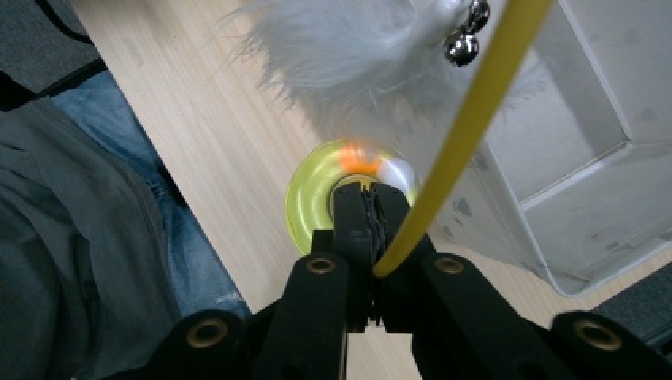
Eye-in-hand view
Find the distance between the spot at pixel (103, 314) and the camera. In meters, please. Answer: about 0.425 m
Would you say the spot at pixel (248, 149) sits under 1 m away from the camera? (yes/no) Answer: yes
Taking depth into account, what's the distance between the spot at pixel (248, 149) and the spot at pixel (534, 116), in meters? Answer: about 0.364 m
From this vantage point, how far off is the spot at pixel (278, 190), in meters? Answer: about 0.430 m
depth from camera for the spot at pixel (357, 360)
In meters, please. Answer: about 0.433 m
What's the depth to the spot at pixel (534, 116), in meters? Answer: about 0.435 m
How far are the spot at pixel (103, 314) and the spot at pixel (141, 165) from each other, in meters? Answer: about 0.195 m
